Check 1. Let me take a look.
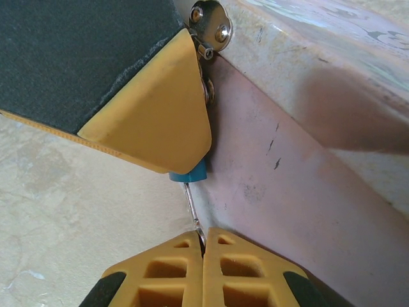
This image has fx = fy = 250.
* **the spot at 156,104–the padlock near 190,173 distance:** 3.5 centimetres
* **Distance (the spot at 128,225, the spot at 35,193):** 9.6 centimetres
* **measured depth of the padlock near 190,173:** 9.4 centimetres
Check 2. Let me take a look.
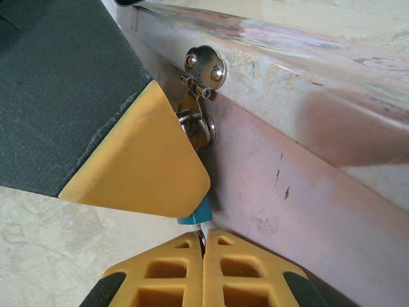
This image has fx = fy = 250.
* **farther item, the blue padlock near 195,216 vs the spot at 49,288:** The spot at 49,288
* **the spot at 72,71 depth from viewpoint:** 6.1 centimetres
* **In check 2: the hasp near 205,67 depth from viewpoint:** 8.3 centimetres
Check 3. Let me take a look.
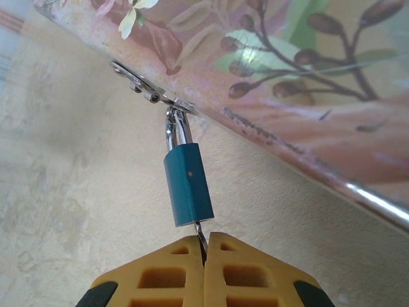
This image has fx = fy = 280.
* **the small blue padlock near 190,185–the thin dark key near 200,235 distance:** 1.7 centimetres
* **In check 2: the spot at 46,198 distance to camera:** 30.3 centimetres
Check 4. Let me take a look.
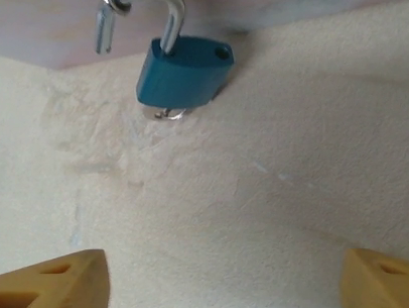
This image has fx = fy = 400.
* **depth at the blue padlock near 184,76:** 11.5 centimetres
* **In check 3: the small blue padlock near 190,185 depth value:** 8.7 centimetres
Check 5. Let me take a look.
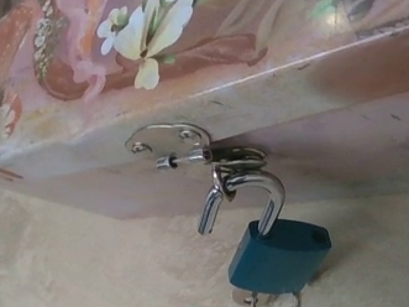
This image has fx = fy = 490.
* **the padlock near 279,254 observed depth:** 13.9 centimetres
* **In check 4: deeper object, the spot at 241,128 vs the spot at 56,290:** The spot at 241,128
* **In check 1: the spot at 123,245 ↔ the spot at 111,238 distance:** 1.2 centimetres
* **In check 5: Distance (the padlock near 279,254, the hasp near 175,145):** 5.0 centimetres
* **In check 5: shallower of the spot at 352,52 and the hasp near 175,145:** The spot at 352,52
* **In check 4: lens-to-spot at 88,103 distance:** 17.9 centimetres
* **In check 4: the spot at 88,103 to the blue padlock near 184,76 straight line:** 7.9 centimetres
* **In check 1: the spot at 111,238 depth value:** 19.5 centimetres
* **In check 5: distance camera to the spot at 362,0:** 7.4 centimetres
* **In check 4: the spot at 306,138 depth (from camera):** 11.4 centimetres
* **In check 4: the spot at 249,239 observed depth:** 12.4 centimetres
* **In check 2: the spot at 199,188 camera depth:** 8.2 centimetres
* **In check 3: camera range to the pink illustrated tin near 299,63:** 3.9 centimetres
